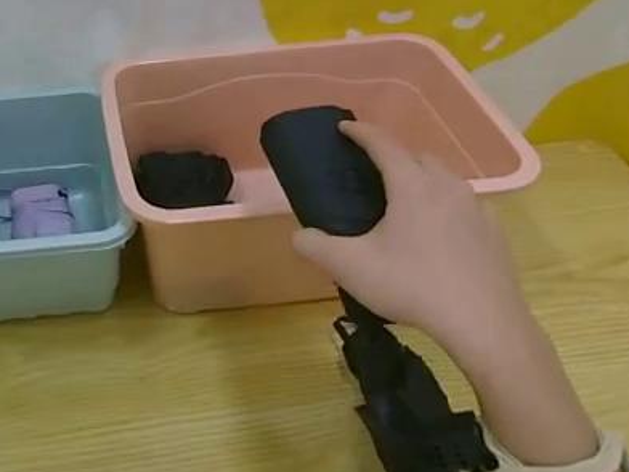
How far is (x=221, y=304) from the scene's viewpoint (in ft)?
2.272

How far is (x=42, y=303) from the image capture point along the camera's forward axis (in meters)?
0.627

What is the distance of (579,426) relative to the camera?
1.350 feet

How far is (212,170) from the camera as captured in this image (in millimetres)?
731

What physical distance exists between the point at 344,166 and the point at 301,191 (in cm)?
3.1

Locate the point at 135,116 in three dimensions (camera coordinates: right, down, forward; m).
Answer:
(-0.171, -0.129, 0.718)

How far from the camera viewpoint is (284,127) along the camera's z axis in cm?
49.1

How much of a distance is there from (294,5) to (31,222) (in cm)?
34.1

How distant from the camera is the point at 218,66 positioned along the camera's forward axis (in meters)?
0.710

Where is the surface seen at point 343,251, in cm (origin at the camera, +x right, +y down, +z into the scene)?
(1.4, 0.8, 41.7)

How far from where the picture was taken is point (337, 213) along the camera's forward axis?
0.453 meters

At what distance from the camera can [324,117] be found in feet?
1.618

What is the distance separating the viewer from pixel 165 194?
2.567 ft

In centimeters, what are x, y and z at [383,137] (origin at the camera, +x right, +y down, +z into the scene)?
(3.9, -6.3, 45.2)
